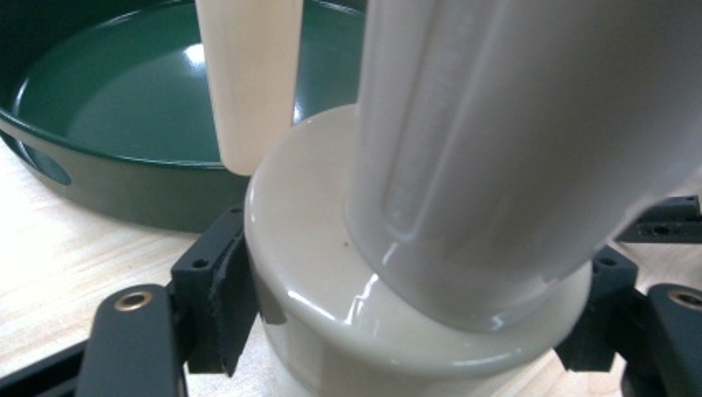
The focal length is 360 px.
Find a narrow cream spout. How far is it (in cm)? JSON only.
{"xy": [249, 126], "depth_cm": 8.8}
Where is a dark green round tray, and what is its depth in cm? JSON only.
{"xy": [108, 126], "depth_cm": 22.1}
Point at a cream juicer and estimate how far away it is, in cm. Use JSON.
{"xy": [437, 283], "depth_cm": 4.5}
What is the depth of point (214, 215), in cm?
16.3
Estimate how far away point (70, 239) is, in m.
0.169
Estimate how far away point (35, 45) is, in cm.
24.8
